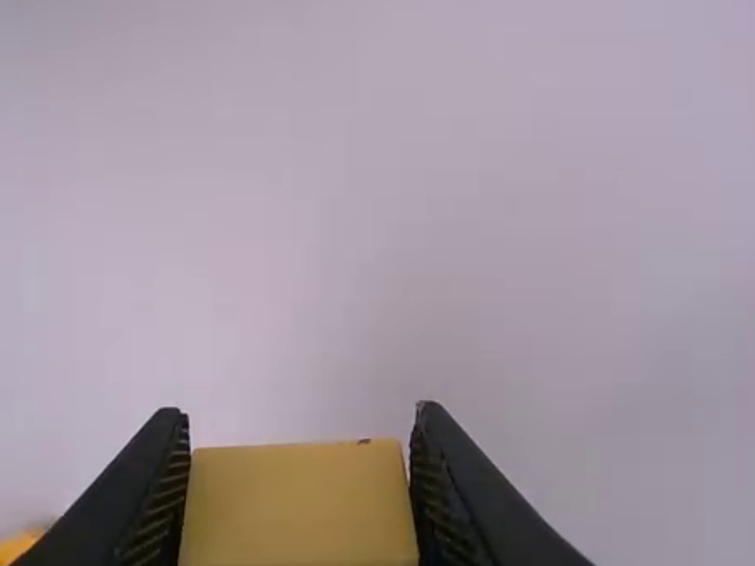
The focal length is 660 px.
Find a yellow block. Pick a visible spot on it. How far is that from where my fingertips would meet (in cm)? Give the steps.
Where the fingertips would meet: pixel (298, 442), depth: about 9.5 cm
Yellow block: pixel (300, 504), depth: about 8.8 cm
Ahead = object depth - fingertip depth = 8.8 - 9.5 = -0.7 cm
Right of the fingertips: about 0.0 cm
Down from the fingertips: about 0.6 cm
Total distance = sqrt(ahead^2 + right^2 + down^2) = sqrt((-0.7)^2 + 0.0^2 + 0.6^2) = 0.9 cm
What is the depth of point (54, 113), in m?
0.254
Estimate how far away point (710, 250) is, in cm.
21.8
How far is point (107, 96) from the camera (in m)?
0.253
